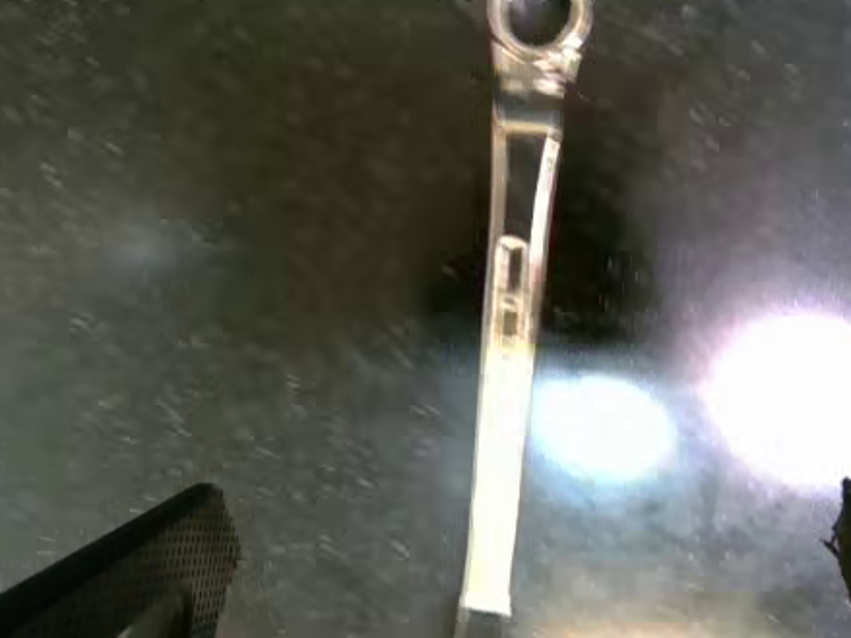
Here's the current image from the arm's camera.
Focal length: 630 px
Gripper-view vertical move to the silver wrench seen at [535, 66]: up
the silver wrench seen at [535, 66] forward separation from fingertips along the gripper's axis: 3.5 in
